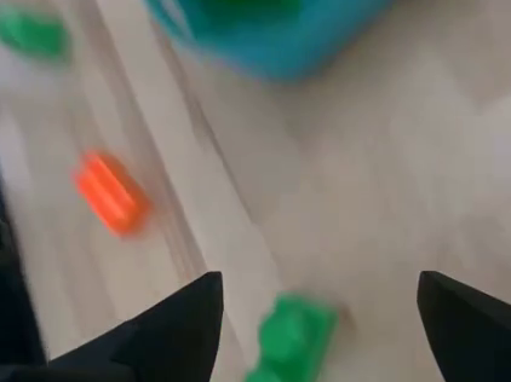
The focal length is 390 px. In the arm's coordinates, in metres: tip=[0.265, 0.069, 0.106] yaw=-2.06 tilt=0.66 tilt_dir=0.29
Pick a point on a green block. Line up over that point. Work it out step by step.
Green block: at (287, 356)
Spot straight below the gripper: (406, 272)
Error right in the picture ≈ -0.053 m
Error up in the picture ≈ -0.042 m
Picture right, in the arm's axes = (cos(yaw), sin(yaw)) = (cos(-2.06), sin(-2.06)) = (-0.470, -0.883)
Picture up, in the arm's axes = (-sin(yaw), cos(yaw)) = (0.883, -0.470)
Move = error right × picture right + error up × picture up = -0.053 × (-0.470, -0.883) + (-0.042) × (0.883, -0.470) = (-0.012, 0.067) m
Goal = tip + move = (0.265, 0.069) + (-0.012, 0.067) = (0.253, 0.136) m
Distance to move = √((-0.012)² + 0.067²) = 0.068 m
Lined up to begin with (within 0.02 m)? 0.068 ≥ 0.02, so no
